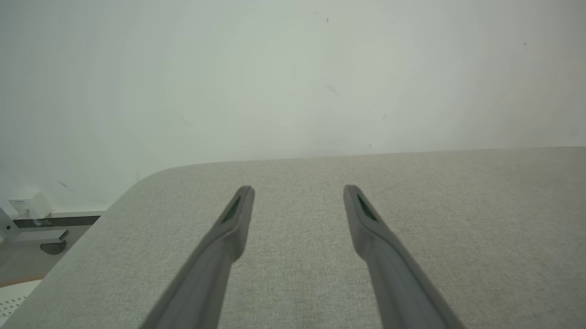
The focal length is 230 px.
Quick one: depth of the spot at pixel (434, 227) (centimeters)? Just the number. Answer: 24.1
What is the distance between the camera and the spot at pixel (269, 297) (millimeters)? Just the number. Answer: 188
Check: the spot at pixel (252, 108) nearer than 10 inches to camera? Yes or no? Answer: No.
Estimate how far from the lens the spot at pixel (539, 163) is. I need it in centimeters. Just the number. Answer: 36.5
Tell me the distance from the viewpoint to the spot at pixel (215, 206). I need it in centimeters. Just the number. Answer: 30.1
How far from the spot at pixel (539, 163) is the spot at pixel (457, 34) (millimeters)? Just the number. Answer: 386
